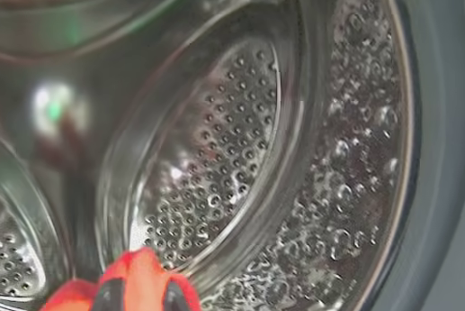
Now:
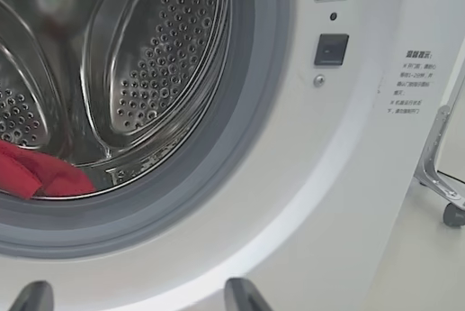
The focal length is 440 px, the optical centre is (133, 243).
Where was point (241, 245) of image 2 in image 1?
out of view
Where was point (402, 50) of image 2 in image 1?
out of view
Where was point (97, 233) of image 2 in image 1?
out of view
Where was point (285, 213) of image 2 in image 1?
out of view
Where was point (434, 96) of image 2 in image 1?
out of view
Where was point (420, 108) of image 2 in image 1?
out of view
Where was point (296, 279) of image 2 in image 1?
out of view
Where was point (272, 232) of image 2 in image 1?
out of view
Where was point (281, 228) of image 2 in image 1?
out of view
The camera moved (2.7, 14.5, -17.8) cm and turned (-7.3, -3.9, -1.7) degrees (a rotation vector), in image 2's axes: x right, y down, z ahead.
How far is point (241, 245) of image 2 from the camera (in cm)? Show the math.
Match in image 1: out of view, so can't triangulate
Depth ≈ 36.7 cm
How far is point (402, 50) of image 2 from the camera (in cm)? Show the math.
Match in image 1: out of view, so can't triangulate
Depth ≈ 27.6 cm
